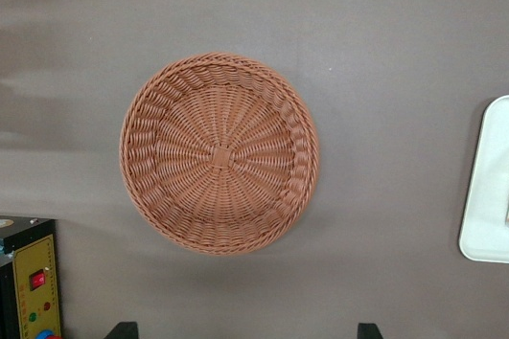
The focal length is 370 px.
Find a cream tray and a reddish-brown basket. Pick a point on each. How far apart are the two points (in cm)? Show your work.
Cream tray: pixel (491, 195), depth: about 59.7 cm
Reddish-brown basket: pixel (219, 155), depth: about 58.7 cm
Offset in the image plane: about 44.2 cm
Depth offset = 59.7 - 58.7 = 1.0 cm
Straight-line distance = sqrt(offset in the image plane^2 + depth offset^2) = sqrt(44.2^2 + 1.0^2) = 44.2 cm
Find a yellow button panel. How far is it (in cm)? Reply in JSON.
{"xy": [29, 296], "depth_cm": 56.6}
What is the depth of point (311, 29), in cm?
55.3
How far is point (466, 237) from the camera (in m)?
0.612
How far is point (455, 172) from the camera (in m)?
0.595
